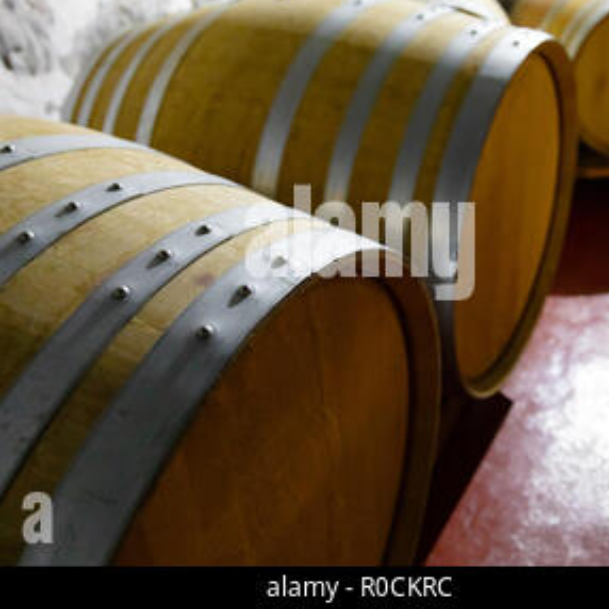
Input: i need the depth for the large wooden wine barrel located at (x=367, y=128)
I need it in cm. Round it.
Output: 160 cm from the camera.
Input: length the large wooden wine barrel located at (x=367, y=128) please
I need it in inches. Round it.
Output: around 33 in
